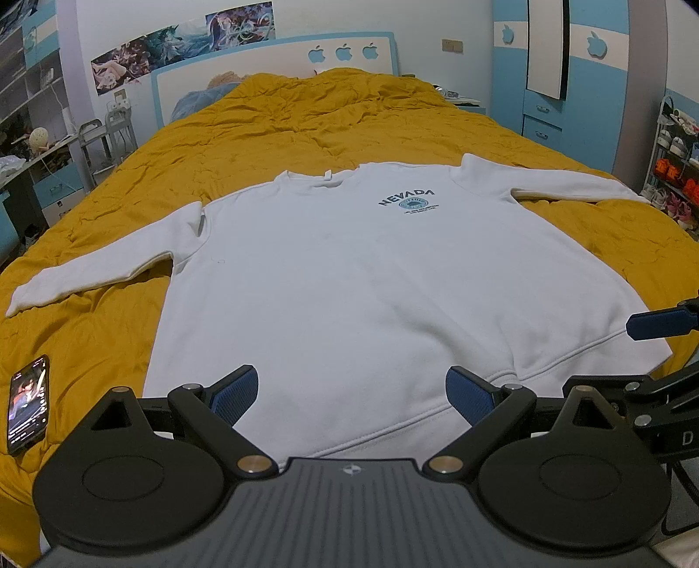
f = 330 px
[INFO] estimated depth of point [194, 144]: 106 cm
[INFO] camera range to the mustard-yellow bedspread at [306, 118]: 121 cm
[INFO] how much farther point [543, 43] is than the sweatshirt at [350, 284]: 97 cm
